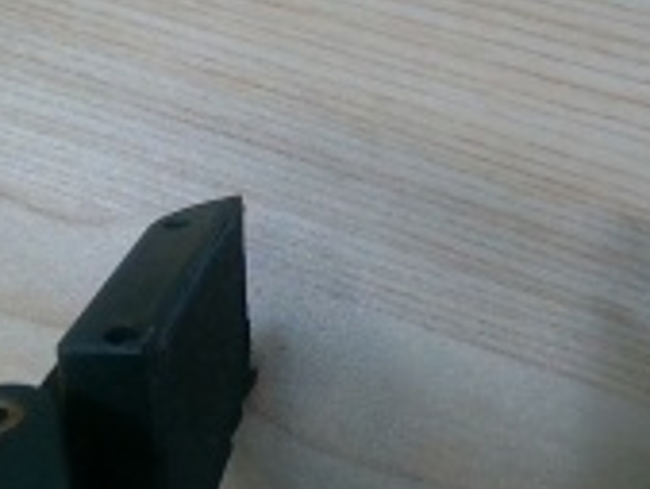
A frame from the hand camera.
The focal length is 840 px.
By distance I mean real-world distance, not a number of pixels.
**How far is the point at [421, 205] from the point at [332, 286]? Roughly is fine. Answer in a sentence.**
The distance of the point at [421, 205] from the point at [332, 286] is about 0.02 m.

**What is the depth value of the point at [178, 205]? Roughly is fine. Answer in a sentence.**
From where the picture was taken, the point at [178, 205] is about 0.12 m away.

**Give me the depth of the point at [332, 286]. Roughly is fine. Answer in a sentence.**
From where the picture was taken, the point at [332, 286] is about 0.12 m away.

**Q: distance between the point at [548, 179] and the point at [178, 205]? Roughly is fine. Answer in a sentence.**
Going straight from the point at [548, 179] to the point at [178, 205] covers 0.05 m.

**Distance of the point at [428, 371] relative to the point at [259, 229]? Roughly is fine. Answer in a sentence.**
The distance separating the point at [259, 229] and the point at [428, 371] is roughly 0.03 m.

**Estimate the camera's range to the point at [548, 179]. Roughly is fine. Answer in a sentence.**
From where the picture was taken, the point at [548, 179] is about 0.12 m away.

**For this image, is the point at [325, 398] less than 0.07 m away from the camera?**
no

